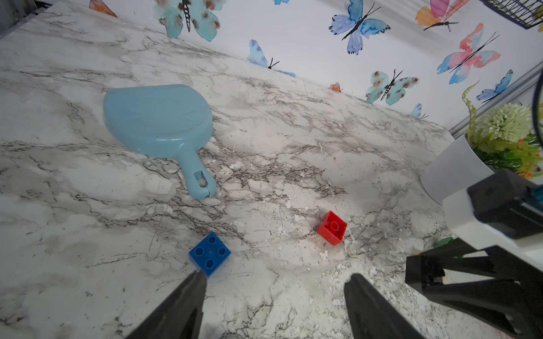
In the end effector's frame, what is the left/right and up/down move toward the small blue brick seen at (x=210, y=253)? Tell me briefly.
It's 0.067 m left and 0.074 m down.
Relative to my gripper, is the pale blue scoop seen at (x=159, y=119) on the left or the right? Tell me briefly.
left
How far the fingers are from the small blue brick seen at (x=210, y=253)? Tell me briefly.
Approximately 0.129 m.
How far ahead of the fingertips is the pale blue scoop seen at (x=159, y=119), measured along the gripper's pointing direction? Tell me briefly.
Roughly 0.201 m.
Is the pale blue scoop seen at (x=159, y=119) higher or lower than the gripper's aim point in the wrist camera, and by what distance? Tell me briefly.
Target offset 0.032 m up.
